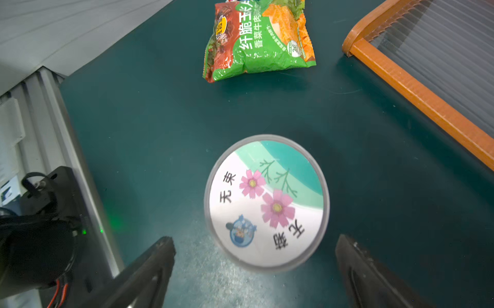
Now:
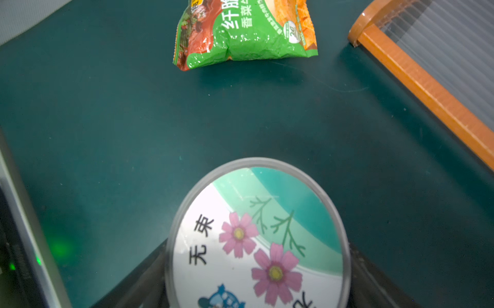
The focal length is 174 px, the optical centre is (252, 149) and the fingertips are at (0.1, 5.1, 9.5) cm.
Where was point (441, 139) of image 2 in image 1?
[427, 129]
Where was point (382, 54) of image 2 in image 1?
[369, 61]
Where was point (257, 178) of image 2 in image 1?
[265, 147]
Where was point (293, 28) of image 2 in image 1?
[295, 45]
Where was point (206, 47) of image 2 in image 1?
[227, 64]
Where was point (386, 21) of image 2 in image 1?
[375, 35]
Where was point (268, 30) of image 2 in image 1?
[275, 49]
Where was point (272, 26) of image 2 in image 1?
[278, 45]
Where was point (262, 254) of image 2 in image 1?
[268, 196]
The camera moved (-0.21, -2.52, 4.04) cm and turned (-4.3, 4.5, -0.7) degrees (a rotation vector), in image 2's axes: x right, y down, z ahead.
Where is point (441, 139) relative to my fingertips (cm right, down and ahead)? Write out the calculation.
Match in image 1: (427, 129)
Lens distortion: small
Without the rotation = (427, 129) rotated by (4.3, -4.5, 0.7) degrees = (403, 119)
Disparity in x = 403 − 441 = -38 px
Pixels from centre = 403 − 252 = 151 px
Depth = (focal length × move right − pixels from centre × move ahead) / disparity = (174 × (-0.21) − 151 × 4.04) / (-38) = (-36.54 − 610.04) / (-38) = -646.58 / (-38) = 17.0 cm
Right of the camera = (x − centre x) × depth / focal length = (441 − 252) × 17.0 / 174 = 18.5 cm
Down from the camera = (y − centre y) × depth / focal length = (139 − 149) × 17.0 / 174 = -1.0 cm
Offset = (right, down, depth) − fingertips = (18.5, -1.0, 17.0) − (0.1, 5.1, 9.5) = (18.4, -6.1, 7.5) cm
Between the fingers? no
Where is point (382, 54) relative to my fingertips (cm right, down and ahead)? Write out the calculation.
Match in image 1: (369, 61)
Lens distortion: small
Without the rotation = (369, 61) rotated by (4.3, -4.5, 0.7) degrees = (355, 50)
Disparity in x = 355 − 382 = -27 px
Pixels from centre = 355 − 252 = 103 px
Depth = (focal length × move right − pixels from centre × move ahead) / disparity = (174 × (-0.21) − 103 × 4.04) / (-27) = (-36.54 − 416.12) / (-27) = -452.66 / (-27) = 16.8 cm
Right of the camera ≈ 12.5 cm
Down from the camera ≈ -8.7 cm
Offset = (right, down, depth) − fingertips = (12.5, -8.7, 16.8) − (0.1, 5.1, 9.5) = (12.4, -13.8, 7.3) cm
Between the fingers? no
